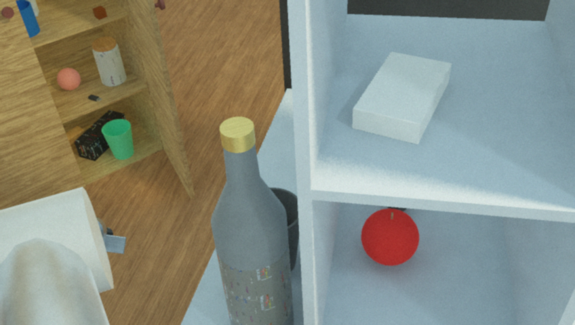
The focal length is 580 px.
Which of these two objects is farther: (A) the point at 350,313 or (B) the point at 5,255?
(A) the point at 350,313

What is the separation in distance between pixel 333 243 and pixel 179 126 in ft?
2.914

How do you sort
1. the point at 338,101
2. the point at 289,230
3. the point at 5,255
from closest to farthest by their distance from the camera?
the point at 5,255 → the point at 338,101 → the point at 289,230

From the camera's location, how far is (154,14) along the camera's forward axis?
134.1cm

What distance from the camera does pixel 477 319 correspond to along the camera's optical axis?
0.683 meters

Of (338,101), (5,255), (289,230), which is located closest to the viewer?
(5,255)

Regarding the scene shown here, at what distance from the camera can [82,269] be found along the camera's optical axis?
44.2 cm

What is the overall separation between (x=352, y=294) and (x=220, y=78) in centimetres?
161.9

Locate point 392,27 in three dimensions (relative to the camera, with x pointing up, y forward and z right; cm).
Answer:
(15.5, 66.6, 12.0)

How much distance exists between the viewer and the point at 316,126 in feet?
1.566

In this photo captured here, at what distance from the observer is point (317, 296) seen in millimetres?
601

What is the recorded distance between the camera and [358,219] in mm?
812

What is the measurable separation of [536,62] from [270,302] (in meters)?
0.372

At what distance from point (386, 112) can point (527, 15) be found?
524 mm

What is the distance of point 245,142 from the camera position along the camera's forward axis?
503mm

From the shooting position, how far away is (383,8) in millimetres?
955

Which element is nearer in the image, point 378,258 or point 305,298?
point 305,298

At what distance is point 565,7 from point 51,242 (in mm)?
527

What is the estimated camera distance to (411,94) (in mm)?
524

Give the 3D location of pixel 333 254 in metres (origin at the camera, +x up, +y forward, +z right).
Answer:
(-0.121, 0.767, 0.061)

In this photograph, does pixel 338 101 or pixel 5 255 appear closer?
pixel 5 255

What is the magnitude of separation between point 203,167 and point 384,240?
3.936ft

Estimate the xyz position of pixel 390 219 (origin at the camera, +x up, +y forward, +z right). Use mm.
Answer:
(-70, 719, 127)
